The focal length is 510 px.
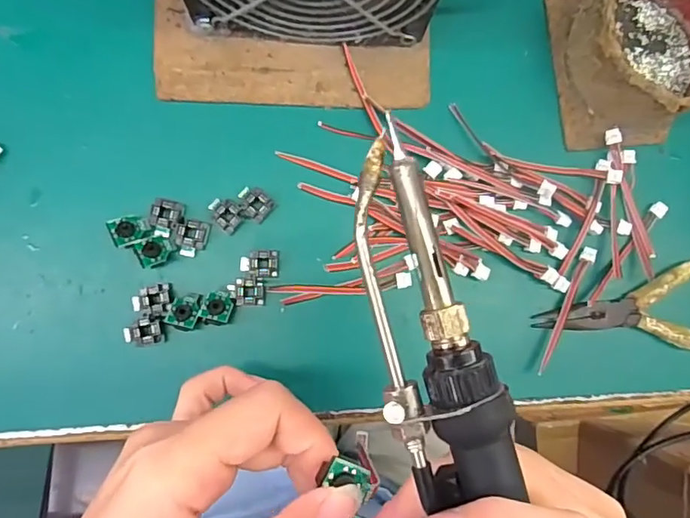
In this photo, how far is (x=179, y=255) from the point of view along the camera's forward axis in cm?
26.6

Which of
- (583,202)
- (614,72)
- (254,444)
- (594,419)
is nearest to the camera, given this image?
(254,444)

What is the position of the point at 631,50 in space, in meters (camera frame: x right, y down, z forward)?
(0.168, -0.122, 0.289)

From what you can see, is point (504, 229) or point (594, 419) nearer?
point (504, 229)

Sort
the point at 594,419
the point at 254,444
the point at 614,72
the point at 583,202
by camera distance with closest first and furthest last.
1. the point at 254,444
2. the point at 614,72
3. the point at 583,202
4. the point at 594,419

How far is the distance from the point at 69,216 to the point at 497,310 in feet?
0.748

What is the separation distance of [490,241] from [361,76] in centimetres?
11.3

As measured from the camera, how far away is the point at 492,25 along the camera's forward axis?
0.953 feet

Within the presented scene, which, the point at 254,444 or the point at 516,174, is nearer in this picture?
the point at 254,444

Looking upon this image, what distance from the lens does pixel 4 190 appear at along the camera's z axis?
0.869ft

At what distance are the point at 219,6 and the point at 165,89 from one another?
0.052 metres

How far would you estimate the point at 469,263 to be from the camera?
271 millimetres

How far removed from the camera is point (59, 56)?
0.887 ft

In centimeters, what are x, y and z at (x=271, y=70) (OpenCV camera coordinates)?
(-3.9, -10.0, 27.6)

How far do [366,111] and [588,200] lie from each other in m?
0.134

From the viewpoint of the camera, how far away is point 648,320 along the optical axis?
272 mm

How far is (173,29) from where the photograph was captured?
27.5 cm

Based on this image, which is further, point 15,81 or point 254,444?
point 15,81

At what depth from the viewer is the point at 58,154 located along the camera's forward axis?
0.268m

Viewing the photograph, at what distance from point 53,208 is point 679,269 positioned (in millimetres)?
336

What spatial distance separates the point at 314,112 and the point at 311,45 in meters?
0.036

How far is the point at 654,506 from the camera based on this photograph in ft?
1.977

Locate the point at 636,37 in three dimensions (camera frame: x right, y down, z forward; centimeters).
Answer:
(17.2, -13.1, 29.1)
